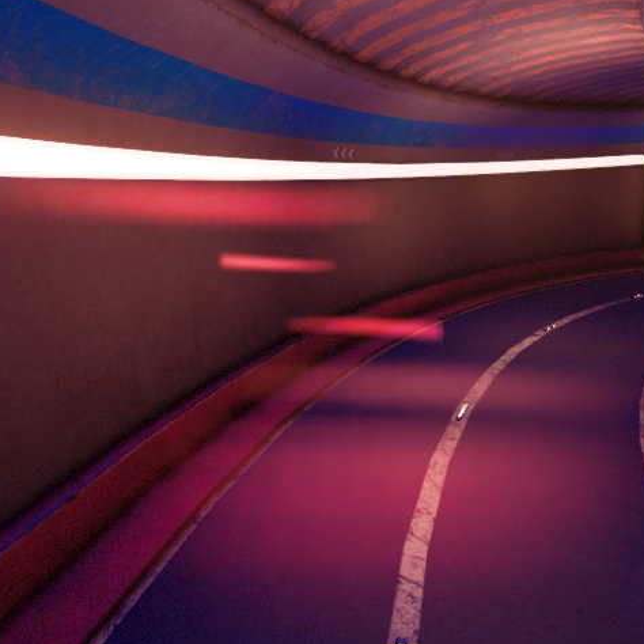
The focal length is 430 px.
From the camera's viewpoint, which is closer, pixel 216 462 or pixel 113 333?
pixel 113 333

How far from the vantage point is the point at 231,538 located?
31.7 ft

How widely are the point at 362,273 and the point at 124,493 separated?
1487 centimetres

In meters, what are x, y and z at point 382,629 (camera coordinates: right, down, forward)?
(0.98, 5.01, 7.56)

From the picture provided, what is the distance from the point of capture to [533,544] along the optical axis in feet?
29.7

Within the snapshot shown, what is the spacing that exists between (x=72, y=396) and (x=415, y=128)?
63.4 feet

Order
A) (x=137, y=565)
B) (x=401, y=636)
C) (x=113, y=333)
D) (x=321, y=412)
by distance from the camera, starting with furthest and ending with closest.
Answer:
(x=321, y=412), (x=113, y=333), (x=137, y=565), (x=401, y=636)

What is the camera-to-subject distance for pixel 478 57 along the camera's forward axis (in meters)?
16.7

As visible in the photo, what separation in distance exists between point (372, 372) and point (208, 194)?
30.5 feet

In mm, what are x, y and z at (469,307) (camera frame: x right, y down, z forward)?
(8650, -944, 25744)

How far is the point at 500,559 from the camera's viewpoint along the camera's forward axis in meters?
8.75

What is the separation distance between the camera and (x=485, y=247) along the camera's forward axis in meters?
29.2

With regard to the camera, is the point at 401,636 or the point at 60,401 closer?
the point at 401,636

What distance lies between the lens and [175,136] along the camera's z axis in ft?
37.3

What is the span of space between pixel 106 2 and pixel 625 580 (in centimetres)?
1373

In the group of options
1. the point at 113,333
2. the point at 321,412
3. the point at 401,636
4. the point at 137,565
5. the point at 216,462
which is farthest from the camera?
the point at 321,412

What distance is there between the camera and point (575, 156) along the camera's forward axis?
3056 cm

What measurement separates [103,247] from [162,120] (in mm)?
3614

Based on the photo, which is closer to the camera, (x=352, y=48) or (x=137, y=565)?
(x=137, y=565)

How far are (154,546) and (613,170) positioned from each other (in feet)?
124

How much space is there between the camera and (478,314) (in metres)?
24.6

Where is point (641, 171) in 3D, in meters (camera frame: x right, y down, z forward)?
(24.28, -11.52, 32.66)

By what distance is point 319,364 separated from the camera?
60.9 ft
